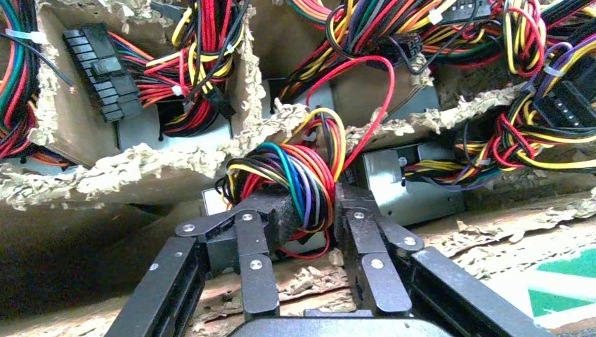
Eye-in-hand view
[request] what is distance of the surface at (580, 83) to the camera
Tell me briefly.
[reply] The surface at (580, 83) sits 138 mm from the camera.
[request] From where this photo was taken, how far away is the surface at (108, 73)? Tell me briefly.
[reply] The surface at (108, 73) has a depth from the camera of 165 mm.
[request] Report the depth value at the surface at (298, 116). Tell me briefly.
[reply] The camera is separated from the surface at (298, 116) by 149 mm.
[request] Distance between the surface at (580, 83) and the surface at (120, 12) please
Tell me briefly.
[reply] The surface at (120, 12) lies at a distance from the surface at (580, 83) of about 228 mm.
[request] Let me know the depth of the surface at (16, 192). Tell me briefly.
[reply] The surface at (16, 192) has a depth from the camera of 125 mm.
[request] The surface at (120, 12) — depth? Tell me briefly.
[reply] The estimated depth of the surface at (120, 12) from the camera is 162 mm.
